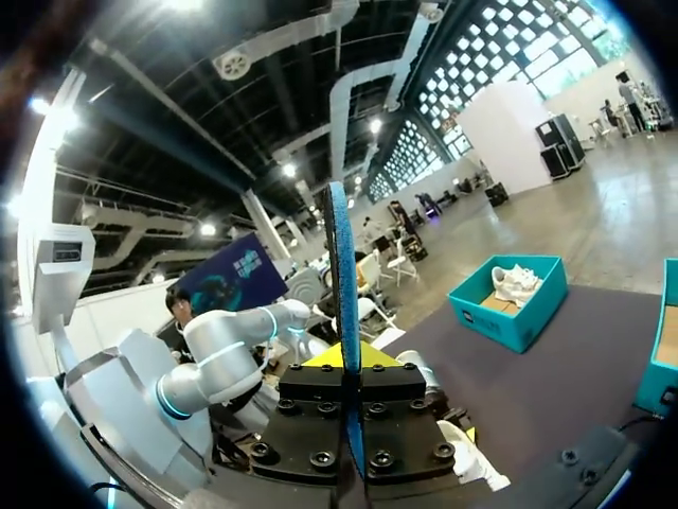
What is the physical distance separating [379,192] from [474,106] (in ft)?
14.042

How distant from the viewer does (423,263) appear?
14.959 feet

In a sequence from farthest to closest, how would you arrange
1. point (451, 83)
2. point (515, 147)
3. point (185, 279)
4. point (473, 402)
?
point (451, 83) → point (515, 147) → point (185, 279) → point (473, 402)

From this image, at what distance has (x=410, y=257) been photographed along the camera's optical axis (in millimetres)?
4979

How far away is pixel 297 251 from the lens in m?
6.700

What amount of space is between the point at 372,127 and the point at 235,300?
6.947 meters

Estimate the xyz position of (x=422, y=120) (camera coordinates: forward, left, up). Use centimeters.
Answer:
(623.5, -231.7, 475.9)

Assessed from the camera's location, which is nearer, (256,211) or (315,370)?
(315,370)

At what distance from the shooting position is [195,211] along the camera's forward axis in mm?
5708

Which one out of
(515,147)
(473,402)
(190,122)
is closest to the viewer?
(473,402)

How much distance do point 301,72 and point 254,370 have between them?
5.443m

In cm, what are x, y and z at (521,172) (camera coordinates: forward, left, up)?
(402.3, -413.6, 217.8)

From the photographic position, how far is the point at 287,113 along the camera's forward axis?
468.0 centimetres

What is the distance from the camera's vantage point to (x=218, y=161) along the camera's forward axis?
4.718m

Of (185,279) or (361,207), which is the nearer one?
(185,279)

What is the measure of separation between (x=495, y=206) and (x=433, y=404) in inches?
228.83

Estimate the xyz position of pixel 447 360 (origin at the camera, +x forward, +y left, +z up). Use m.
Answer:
(0.669, -0.324, -0.343)

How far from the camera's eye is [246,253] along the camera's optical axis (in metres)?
1.801

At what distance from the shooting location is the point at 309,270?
10.763 feet

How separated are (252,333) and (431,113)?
784.5 cm

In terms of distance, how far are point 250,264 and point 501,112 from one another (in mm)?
5983

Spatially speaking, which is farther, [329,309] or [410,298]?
[410,298]

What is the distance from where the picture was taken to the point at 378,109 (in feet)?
19.639
